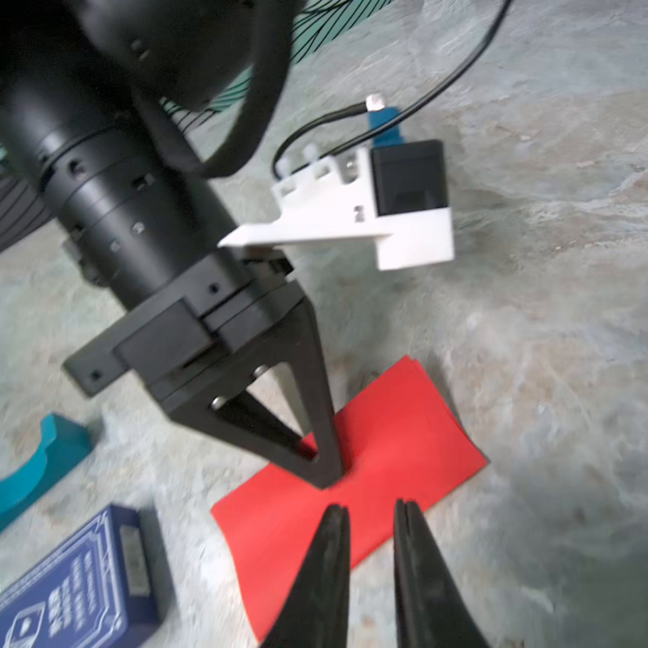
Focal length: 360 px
### does the gripper's pointing line pass within 1.9 centimetres of the red paper located at <411, 455>
No

### State whether the barcode located at <137, 581> appears left or right of the gripper.
Left

### Could you estimate how far the barcode located at <137, 581> is from the camera?
17.3 centimetres

### Along the approach direction, how far is the red paper located at <411, 455> past the fingertips?
6.5 centimetres

